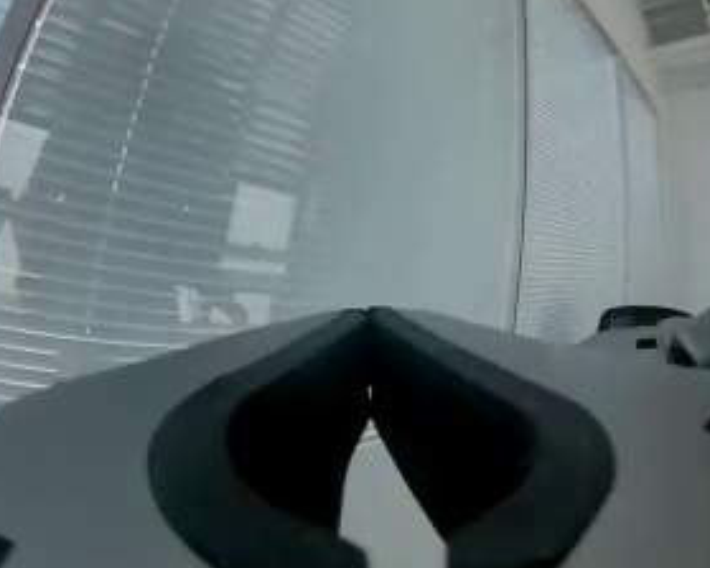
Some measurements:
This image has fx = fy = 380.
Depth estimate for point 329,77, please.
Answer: approximately 57.0 cm
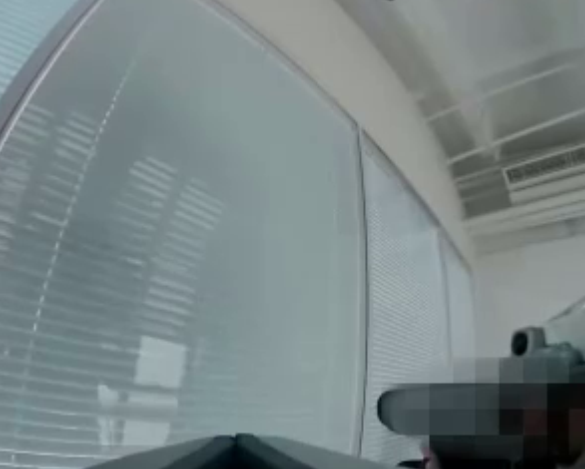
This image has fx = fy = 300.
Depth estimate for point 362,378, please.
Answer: approximately 92.5 cm
